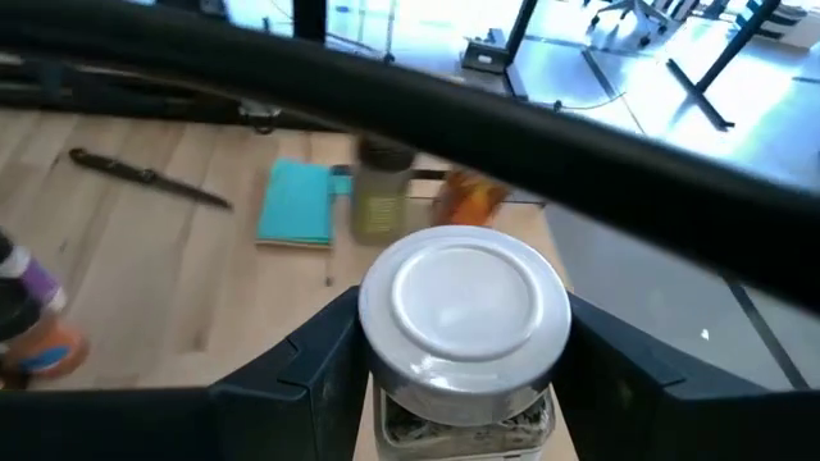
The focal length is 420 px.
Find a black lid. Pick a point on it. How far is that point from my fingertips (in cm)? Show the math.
Where the fingertips would meet: pixel (456, 302), depth ≈ 10.9 cm
Black lid: pixel (388, 158), depth ≈ 27.0 cm
Forward = object depth - fingertip depth = 27.0 - 10.9 = 16.1 cm
Right of the fingertips ≈ -2.9 cm
Down from the fingertips ≈ -6.6 cm
Straight-line distance = √(forward² + right² + down²) = √(16.1² + (-2.9)² + (-6.6)²) = 17.6 cm
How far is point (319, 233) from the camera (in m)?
0.494
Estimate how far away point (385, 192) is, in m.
0.289
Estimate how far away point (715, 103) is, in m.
2.676
